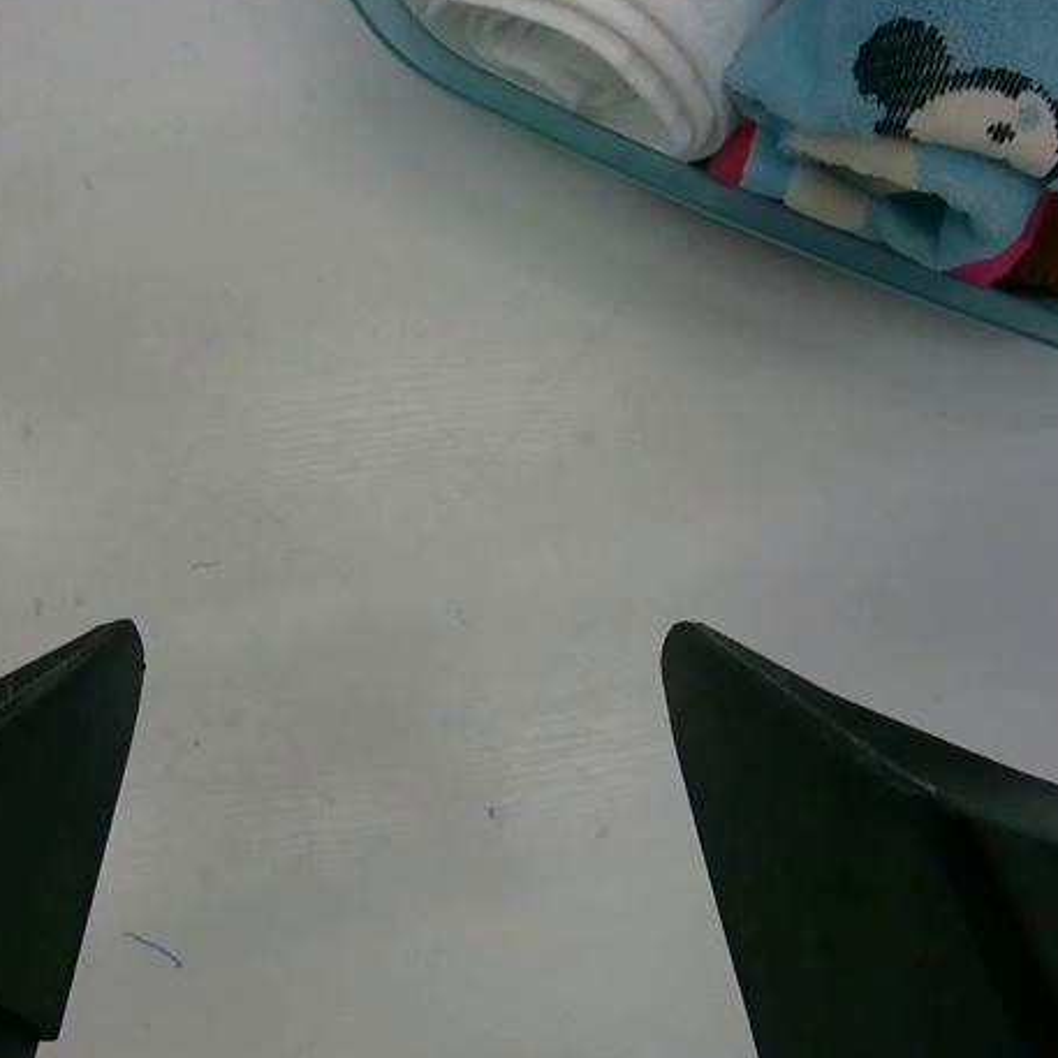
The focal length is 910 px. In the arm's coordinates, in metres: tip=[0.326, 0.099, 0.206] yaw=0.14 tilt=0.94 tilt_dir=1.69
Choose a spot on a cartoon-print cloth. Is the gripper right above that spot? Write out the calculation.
Cartoon-print cloth: at (904, 98)
Spot straight below the gripper: (390, 617)
Error right in the image: about 0.125 m
Error up in the image: about 0.131 m
Image right, in the arm's axes = (cos(yaw), sin(yaw)) = (cos(0.14), sin(0.14)) = (0.990, 0.140)
Image up, in the arm's axes = (-sin(yaw), cos(yaw)) = (-0.140, 0.990)
Move = error right * image right + error up * image up = 0.125 * (0.990, 0.140) + 0.131 * (-0.140, 0.990) = (0.105, 0.147) m
New position = tip + move = (0.326, 0.099) + (0.105, 0.147) = (0.431, 0.246) m
Distance to move = sqrt(0.105^2 + 0.147^2) = 0.181 m
Lined up (within 0.02 m)? 0.181 >= 0.02, so no
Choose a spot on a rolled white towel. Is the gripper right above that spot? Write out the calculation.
Rolled white towel: at (577, 38)
Spot straight below the gripper: (390, 617)
Error right in the image: about 0.049 m
Error up in the image: about 0.159 m
Image right, in the arm's axes = (cos(yaw), sin(yaw)) = (cos(0.14), sin(0.14)) = (0.990, 0.140)
Image up, in the arm's axes = (-sin(yaw), cos(yaw)) = (-0.140, 0.990)
Move = error right * image right + error up * image up = 0.049 * (0.990, 0.140) + 0.159 * (-0.140, 0.990) = (0.026, 0.164) m
New position = tip + move = (0.326, 0.099) + (0.026, 0.164) = (0.352, 0.263) m
Distance to move = sqrt(0.026^2 + 0.164^2) = 0.166 m
Lined up (within 0.02 m)? 0.166 >= 0.02, so no
